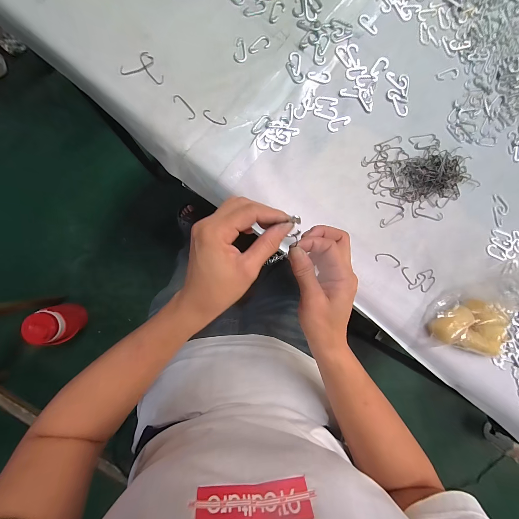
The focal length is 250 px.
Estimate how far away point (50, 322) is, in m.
0.874
